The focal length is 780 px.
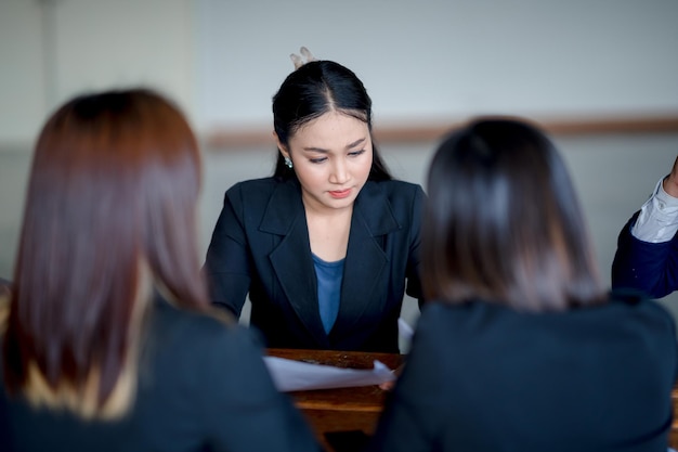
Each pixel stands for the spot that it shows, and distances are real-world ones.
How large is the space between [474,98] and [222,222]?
7068mm

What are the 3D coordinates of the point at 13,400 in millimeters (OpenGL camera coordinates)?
(-390, -209, -938)

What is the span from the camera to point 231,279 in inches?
74.4

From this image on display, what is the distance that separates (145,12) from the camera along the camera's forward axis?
7809 mm

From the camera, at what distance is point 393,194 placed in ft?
6.55

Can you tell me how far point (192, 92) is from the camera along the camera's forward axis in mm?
8172

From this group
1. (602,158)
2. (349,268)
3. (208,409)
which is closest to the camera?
(208,409)

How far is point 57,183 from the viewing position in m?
0.89

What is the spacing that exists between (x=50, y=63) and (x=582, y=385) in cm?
762

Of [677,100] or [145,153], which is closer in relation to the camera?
[145,153]

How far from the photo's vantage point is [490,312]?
36.9 inches

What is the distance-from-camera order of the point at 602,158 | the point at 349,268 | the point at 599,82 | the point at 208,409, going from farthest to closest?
the point at 599,82, the point at 602,158, the point at 349,268, the point at 208,409

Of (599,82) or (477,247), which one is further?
(599,82)

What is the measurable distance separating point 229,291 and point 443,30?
7121 mm

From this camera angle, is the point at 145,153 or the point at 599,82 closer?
the point at 145,153

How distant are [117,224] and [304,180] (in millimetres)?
1020

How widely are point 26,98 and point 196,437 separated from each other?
7.52 metres

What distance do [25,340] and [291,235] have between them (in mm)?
1053

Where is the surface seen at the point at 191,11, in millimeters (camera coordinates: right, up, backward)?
(-1504, 2182, -7961)

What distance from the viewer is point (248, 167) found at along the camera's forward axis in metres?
6.83

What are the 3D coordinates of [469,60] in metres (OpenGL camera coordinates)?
(1.43, 1.82, -8.59)

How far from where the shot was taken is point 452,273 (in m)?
0.98

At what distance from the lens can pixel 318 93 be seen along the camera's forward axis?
6.12 feet
